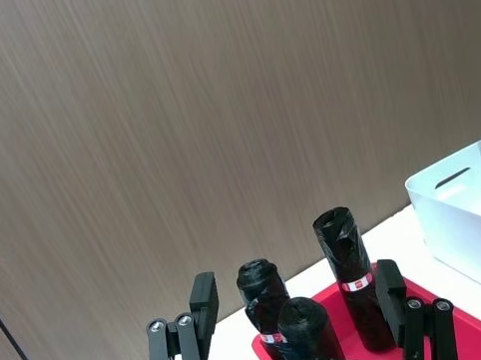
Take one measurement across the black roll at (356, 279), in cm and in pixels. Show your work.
True span ~ 16.3 cm
Edge pixels: (328, 210), (385, 349)
Span in the image = sqrt((385 - 328)**2 + (349 - 210)**2) = 150 px
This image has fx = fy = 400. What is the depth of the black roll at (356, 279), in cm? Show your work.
Depth = focal length * true span / span in the image = 400 * 16.3 / 150 = 43.5 cm
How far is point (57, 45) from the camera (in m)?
0.45
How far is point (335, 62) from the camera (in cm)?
61.0
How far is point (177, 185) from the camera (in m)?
0.53
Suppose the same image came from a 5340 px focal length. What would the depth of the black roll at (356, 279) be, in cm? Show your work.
Depth = focal length * true span / span in the image = 5340 * 16.3 / 150 = 580.3 cm
